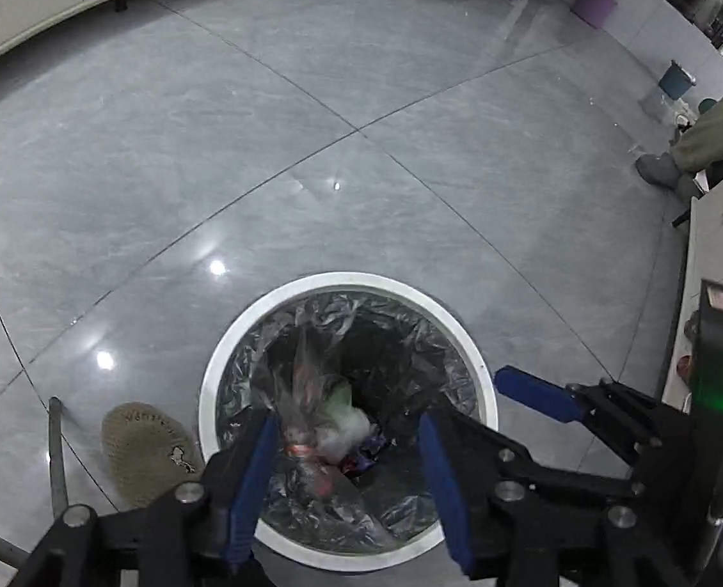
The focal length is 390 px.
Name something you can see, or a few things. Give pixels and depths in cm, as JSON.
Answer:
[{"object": "waste bin", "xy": [228, 357], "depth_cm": 28.5}, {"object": "slipper", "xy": [144, 453], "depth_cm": 39.9}]

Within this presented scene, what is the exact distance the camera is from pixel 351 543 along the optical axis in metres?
0.248

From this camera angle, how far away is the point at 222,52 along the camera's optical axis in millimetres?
854

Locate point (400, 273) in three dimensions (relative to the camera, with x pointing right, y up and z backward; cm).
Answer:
(6.7, 3.4, -68.3)

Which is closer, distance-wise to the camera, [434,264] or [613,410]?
[613,410]

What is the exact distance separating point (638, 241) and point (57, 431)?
1.409 meters

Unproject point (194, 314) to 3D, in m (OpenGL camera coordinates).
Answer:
(-0.253, -0.030, -0.560)

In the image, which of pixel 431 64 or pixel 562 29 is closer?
pixel 431 64

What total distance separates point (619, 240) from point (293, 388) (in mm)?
1017

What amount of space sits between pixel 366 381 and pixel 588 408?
0.847 ft

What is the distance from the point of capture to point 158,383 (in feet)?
1.645

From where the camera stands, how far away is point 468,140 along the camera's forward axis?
0.912 m

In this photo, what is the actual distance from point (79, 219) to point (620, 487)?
0.792 m

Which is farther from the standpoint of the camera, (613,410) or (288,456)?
(288,456)

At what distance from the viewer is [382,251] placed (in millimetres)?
693

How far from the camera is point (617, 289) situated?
0.841 meters

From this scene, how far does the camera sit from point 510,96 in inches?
43.46

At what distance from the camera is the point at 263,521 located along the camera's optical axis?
9.64 inches
